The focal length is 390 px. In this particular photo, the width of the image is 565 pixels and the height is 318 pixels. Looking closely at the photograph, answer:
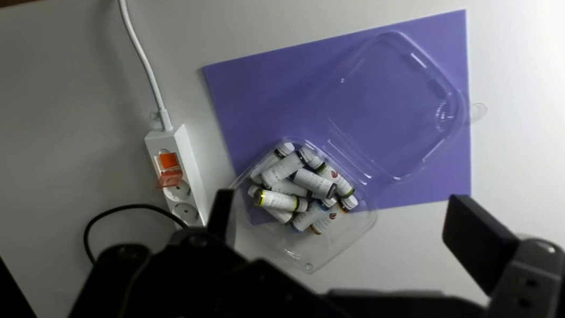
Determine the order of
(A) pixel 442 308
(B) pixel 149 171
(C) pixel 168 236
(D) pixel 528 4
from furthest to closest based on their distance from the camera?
(C) pixel 168 236 → (B) pixel 149 171 → (D) pixel 528 4 → (A) pixel 442 308

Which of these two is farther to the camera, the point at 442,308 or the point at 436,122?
the point at 436,122

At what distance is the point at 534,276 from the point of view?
97mm

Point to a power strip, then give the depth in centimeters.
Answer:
[191,180], 56.2 centimeters

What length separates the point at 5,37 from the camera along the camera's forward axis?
52.1cm

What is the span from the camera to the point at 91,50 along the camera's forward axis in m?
0.521

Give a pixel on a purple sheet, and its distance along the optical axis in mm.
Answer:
(267, 95), 528 mm

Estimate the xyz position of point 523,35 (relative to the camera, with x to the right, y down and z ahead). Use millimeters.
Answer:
(287, -147, 478)

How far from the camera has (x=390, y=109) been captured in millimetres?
525

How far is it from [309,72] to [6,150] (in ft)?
1.594

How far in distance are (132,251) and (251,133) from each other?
1.484 ft

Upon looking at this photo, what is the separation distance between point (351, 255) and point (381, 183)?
0.465 feet

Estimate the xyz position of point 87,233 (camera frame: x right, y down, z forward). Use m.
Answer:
(-0.332, 0.126, 0.655)

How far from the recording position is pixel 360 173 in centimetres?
56.9

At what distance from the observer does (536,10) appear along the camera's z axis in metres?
0.466

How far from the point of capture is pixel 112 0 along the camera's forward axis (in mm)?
491

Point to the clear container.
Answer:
[318,247]

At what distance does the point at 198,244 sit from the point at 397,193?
508 millimetres

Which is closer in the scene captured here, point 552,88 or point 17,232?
point 552,88

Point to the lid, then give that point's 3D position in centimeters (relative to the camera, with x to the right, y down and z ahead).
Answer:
(390, 111), at (14.3, -6.3, 52.7)

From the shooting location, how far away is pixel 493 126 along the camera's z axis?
0.530m
